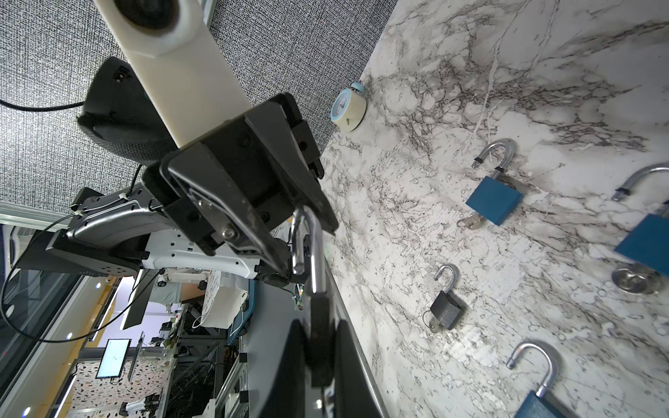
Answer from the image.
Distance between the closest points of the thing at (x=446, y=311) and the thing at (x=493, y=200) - 0.047 m
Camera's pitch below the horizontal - 32 deg
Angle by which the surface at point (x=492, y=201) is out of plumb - 88 deg
